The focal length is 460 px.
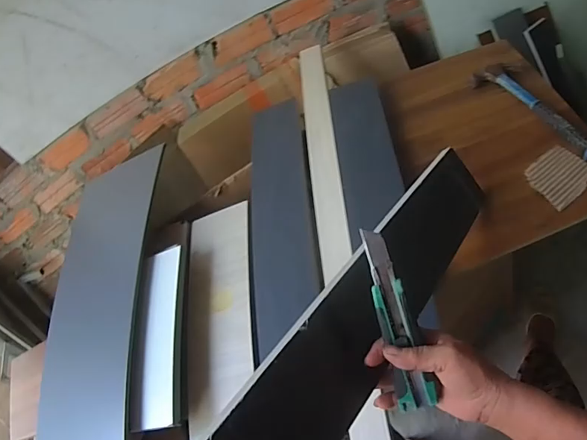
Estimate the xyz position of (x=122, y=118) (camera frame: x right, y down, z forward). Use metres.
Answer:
(-0.477, -0.275, 1.176)

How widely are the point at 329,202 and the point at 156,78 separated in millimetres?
684

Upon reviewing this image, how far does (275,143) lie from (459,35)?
0.575m

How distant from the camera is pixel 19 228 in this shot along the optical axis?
4.236 ft

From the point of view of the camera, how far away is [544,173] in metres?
0.621

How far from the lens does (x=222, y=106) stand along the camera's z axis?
124.3cm

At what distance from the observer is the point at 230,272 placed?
2.458ft

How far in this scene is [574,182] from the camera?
0.592 meters

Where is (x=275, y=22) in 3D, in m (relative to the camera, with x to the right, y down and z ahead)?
(-0.065, -0.514, 1.127)

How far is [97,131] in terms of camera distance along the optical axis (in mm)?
1180

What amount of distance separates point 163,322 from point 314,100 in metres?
0.512

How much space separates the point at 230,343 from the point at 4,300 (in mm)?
1195

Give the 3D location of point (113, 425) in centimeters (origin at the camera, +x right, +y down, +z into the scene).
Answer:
(-26.5, 27.5, 56.1)

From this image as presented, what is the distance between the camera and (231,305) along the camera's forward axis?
706 millimetres

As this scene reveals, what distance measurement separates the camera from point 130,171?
90.1 centimetres

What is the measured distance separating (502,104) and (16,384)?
4.174 feet

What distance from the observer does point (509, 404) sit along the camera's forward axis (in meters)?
0.333
